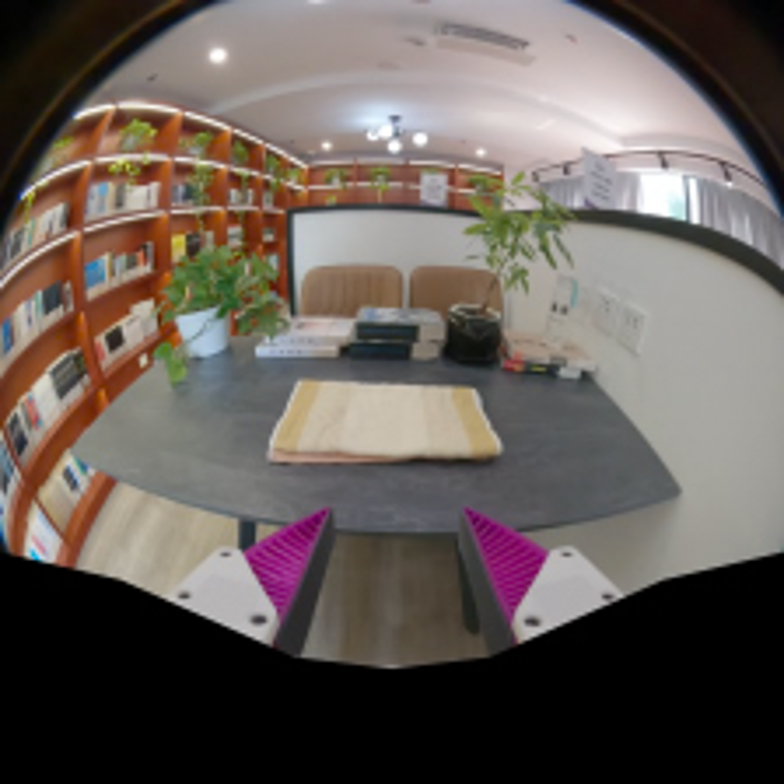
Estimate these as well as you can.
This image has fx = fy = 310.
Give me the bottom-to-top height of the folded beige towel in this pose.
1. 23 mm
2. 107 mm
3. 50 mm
1
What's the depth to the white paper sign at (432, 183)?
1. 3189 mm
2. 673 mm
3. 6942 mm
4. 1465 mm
4
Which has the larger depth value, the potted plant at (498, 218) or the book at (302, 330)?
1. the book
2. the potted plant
1
